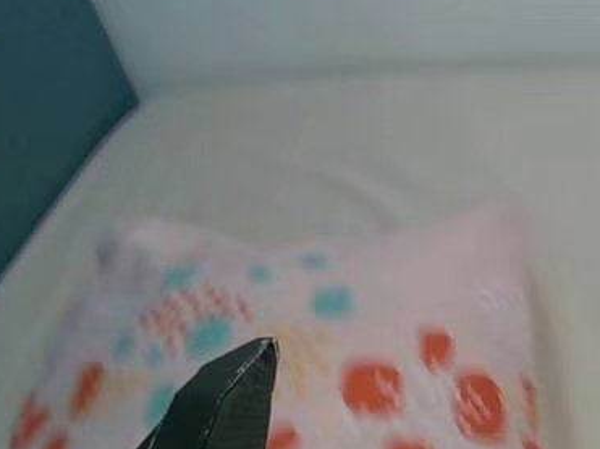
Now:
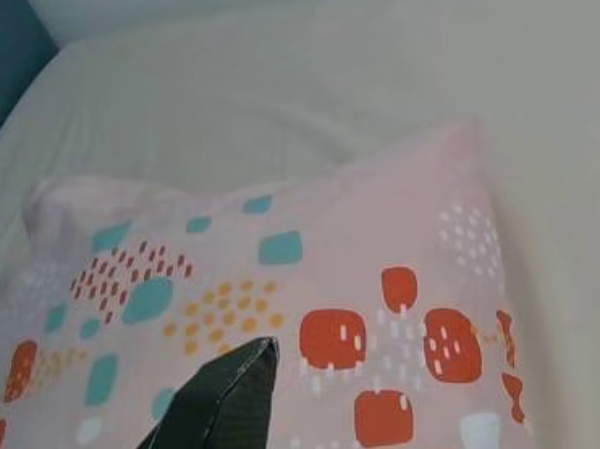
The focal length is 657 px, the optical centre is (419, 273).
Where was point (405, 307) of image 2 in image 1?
[439, 367]
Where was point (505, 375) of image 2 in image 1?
[527, 441]
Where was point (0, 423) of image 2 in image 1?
[63, 436]
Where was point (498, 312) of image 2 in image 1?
[525, 383]
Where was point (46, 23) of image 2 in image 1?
[133, 78]
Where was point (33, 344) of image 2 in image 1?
[99, 367]
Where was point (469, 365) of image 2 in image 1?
[494, 427]
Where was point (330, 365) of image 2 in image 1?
[368, 413]
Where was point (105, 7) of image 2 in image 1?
[188, 68]
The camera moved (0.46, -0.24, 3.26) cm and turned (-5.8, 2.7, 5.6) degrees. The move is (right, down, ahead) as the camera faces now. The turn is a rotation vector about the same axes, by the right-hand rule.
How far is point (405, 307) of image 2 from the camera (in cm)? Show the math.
Match in image 1: (439, 367)
Lens distortion: small
With the camera's turn undone = (439, 367) rotated by (5.8, -2.7, -5.6) degrees = (414, 299)
Disparity in x = 414 - 405 = 9 px, too small to triangulate
Depth ≈ 31.7 cm
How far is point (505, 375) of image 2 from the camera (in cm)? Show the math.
Match in image 1: (527, 441)
Lens distortion: small
With the camera's turn undone = (527, 441) rotated by (5.8, -2.7, -5.6) degrees = (506, 361)
Disparity in y = 361 - 375 = -14 px
Pixels from centre = 361 - 273 = 88 px
Depth = (focal length · move down - pixels from centre · move ahead) / disparity = (657 · (-0.24) - 88 · 3.26) / (-14) = (-157.68 - 286.88) / (-14) = -444.56 / (-14) = 31.8 cm
